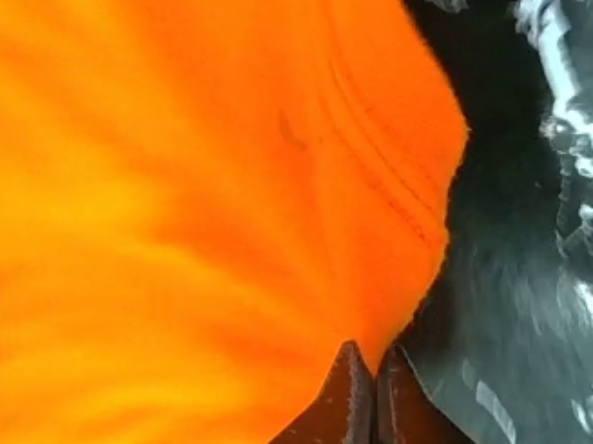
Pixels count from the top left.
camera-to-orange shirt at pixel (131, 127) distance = 7.5in
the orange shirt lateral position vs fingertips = Left 2.6in
